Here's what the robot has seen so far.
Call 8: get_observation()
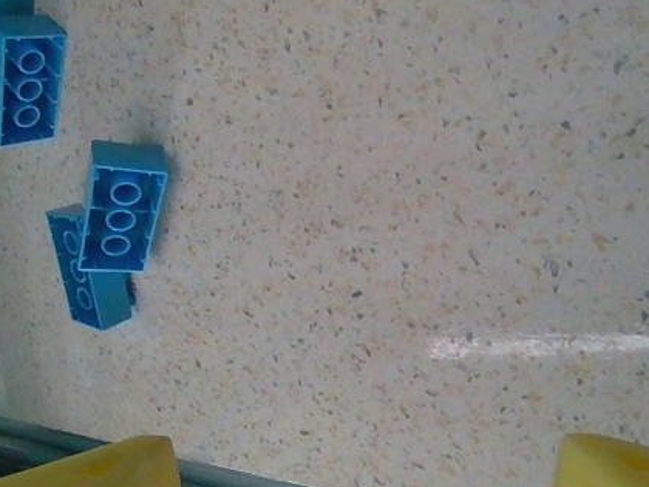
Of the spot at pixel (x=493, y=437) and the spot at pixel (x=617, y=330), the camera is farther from the spot at pixel (x=493, y=437).
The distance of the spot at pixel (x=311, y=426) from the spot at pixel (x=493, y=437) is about 93 mm.
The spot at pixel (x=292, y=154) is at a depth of 235 mm.
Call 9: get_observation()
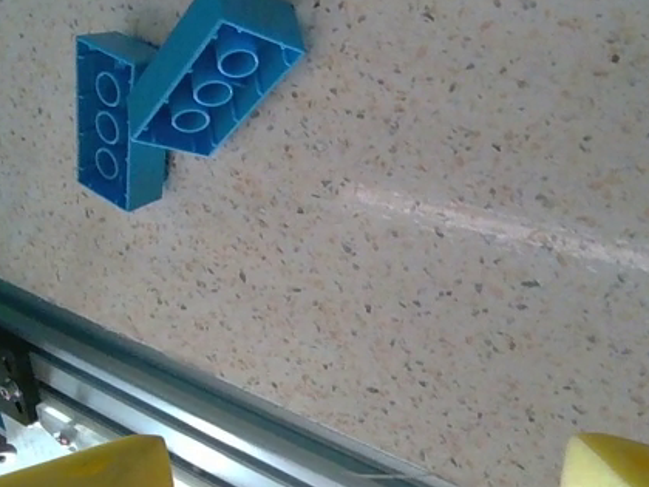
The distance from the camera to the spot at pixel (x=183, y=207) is 268 mm.
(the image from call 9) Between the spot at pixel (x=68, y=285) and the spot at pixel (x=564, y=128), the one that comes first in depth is the spot at pixel (x=564, y=128).
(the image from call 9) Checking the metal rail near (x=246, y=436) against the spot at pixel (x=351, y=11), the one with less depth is the spot at pixel (x=351, y=11).
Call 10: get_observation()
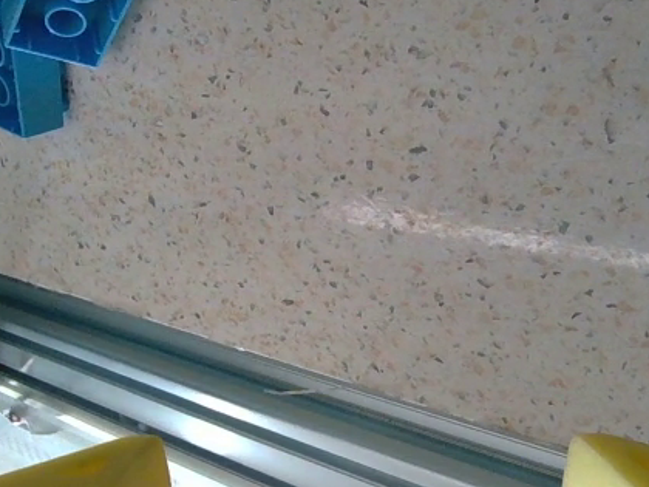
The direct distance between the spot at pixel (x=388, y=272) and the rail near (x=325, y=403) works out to 80 mm.
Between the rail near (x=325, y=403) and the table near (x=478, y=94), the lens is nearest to the table.
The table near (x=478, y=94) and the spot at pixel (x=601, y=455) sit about 112 mm from each other.
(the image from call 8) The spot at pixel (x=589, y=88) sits 159 mm from the camera.
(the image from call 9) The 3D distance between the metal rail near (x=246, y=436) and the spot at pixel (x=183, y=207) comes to 122 mm.
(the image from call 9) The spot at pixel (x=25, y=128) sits 312 mm from the camera.
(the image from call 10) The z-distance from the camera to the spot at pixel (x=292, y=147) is 207 mm.
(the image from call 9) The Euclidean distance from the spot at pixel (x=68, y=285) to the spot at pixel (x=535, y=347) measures 260 mm.
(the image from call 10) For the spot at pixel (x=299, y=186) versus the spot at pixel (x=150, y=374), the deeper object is the spot at pixel (x=150, y=374).
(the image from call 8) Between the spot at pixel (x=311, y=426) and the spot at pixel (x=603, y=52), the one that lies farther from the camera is the spot at pixel (x=311, y=426).
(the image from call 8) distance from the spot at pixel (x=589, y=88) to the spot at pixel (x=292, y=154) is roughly 113 mm
